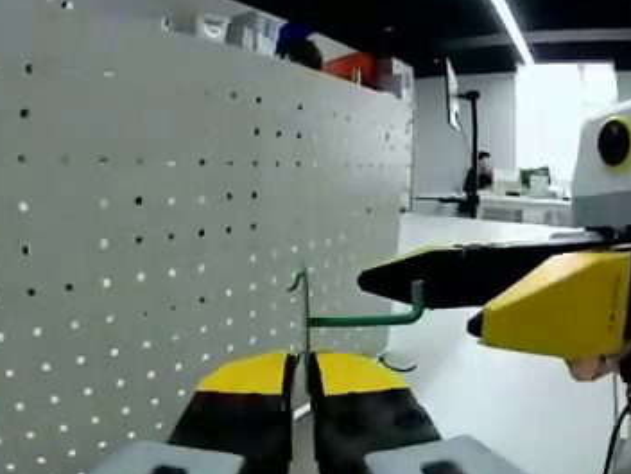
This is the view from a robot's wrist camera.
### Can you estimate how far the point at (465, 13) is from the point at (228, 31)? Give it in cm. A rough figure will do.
Around 289 cm.

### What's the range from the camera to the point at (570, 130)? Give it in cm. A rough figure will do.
Roughly 438 cm from the viewpoint.

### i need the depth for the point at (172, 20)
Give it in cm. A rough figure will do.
The point at (172, 20) sits about 254 cm away.

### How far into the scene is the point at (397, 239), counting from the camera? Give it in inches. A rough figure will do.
Roughly 21 in from the viewpoint.

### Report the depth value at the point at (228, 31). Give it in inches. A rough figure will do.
Around 96 in.

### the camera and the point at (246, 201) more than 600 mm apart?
no

